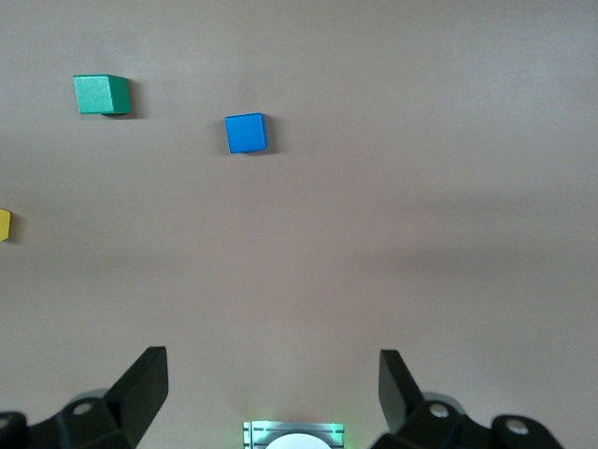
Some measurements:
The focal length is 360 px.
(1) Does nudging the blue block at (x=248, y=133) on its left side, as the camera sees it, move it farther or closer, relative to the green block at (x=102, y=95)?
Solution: Farther
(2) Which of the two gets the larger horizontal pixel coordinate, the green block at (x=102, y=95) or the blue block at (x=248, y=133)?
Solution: The blue block
